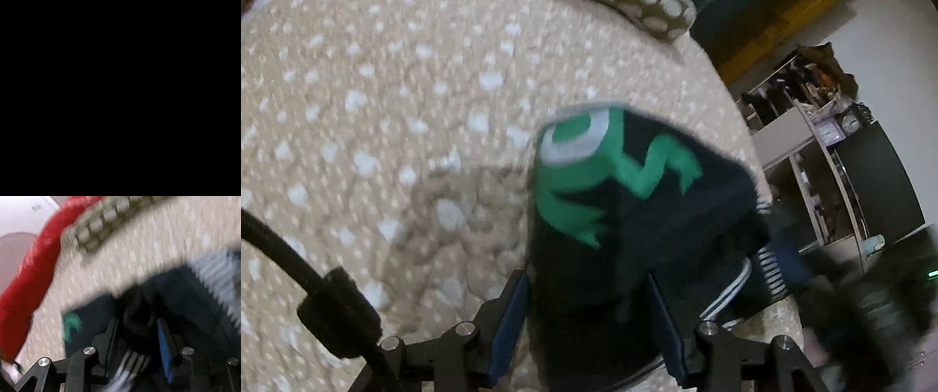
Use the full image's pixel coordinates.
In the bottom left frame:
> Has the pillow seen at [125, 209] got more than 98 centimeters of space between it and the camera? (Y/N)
N
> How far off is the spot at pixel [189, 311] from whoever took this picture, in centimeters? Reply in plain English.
The spot at pixel [189, 311] has a depth from the camera of 11.7 centimeters.
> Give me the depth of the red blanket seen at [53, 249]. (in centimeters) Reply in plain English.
Seen from the camera, the red blanket seen at [53, 249] lies at a depth of 64.8 centimeters.
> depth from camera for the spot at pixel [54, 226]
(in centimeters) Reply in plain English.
In this image, the depth of the spot at pixel [54, 226] is roughly 69.5 centimeters.
